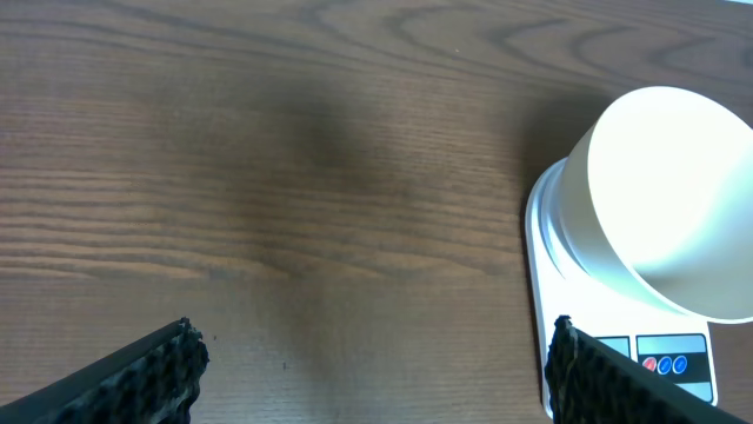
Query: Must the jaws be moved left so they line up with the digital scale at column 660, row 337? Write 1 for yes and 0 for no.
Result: 0
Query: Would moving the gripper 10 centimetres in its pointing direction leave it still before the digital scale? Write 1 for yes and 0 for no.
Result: 1
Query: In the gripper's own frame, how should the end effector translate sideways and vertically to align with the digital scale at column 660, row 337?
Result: 23.1 centimetres to the right and 15.7 centimetres down
